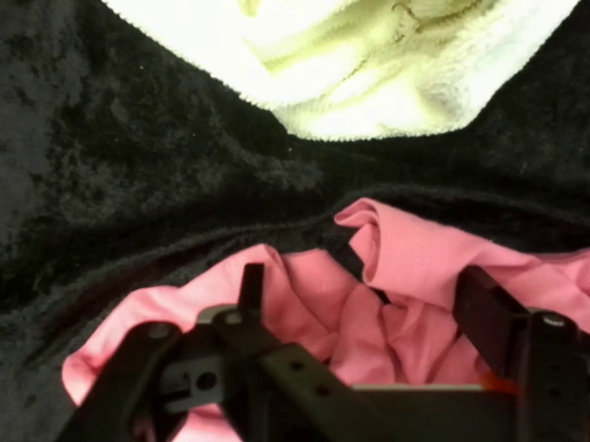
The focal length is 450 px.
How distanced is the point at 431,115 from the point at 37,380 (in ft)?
0.69

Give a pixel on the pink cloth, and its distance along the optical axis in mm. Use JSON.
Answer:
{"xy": [362, 331], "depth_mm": 172}

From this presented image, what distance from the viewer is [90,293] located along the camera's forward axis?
0.20 meters

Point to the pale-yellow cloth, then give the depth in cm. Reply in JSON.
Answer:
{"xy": [370, 74], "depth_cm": 16.4}

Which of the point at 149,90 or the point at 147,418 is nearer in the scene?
the point at 147,418

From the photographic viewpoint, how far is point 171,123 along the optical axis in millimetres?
194

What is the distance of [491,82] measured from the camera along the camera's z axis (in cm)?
13.5

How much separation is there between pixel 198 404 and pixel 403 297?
0.303 ft

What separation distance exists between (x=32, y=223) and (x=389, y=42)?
0.570ft

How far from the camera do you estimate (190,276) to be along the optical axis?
0.20m

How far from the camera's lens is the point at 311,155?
0.19 meters

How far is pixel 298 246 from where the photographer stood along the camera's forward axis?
191 mm

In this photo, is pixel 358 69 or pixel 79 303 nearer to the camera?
pixel 358 69

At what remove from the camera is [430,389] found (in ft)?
0.32

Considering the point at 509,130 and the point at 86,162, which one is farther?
the point at 86,162

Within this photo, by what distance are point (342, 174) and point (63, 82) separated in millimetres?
131

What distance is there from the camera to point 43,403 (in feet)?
0.69

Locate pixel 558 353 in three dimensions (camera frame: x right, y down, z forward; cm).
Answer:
(5.8, 2.9, 10.0)

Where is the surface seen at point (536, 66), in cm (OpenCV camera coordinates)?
(9.2, -5.9, 17.6)
